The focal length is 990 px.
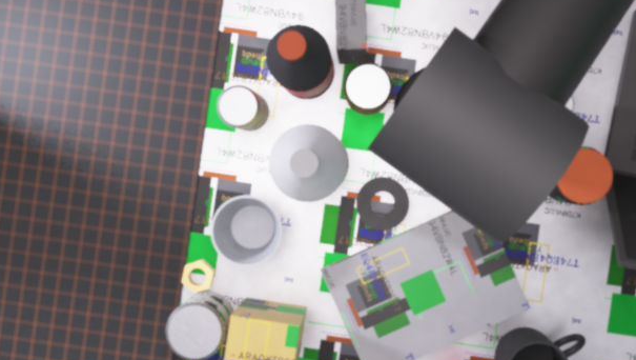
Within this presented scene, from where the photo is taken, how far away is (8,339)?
7.160 feet

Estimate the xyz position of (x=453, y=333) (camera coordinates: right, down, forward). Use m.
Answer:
(0.181, 0.205, 1.322)

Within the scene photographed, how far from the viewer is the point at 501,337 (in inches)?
52.62

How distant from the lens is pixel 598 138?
52.24 inches

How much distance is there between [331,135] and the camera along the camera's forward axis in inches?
43.47

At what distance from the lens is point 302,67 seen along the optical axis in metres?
1.111

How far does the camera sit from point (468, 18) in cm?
133.1

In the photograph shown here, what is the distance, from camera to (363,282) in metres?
1.325

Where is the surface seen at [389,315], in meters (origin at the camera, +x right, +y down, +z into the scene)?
(0.096, 0.181, 1.325)

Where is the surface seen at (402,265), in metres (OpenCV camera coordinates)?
(0.112, 0.115, 1.323)

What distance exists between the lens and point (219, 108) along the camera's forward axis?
3.983 ft

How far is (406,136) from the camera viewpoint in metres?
0.641
